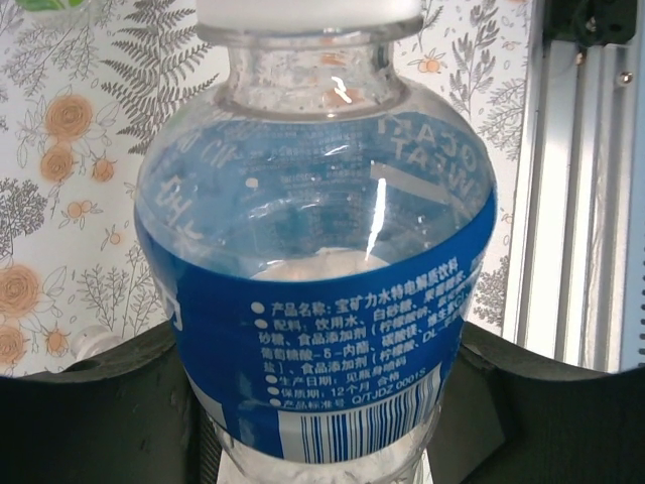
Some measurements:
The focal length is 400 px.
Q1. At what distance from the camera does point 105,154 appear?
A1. Approximately 0.322 metres.

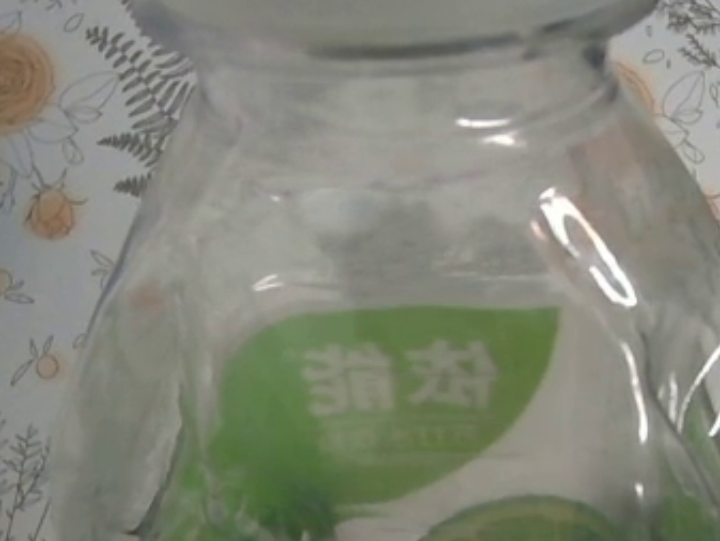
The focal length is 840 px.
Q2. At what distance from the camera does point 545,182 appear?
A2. Approximately 0.337 metres.

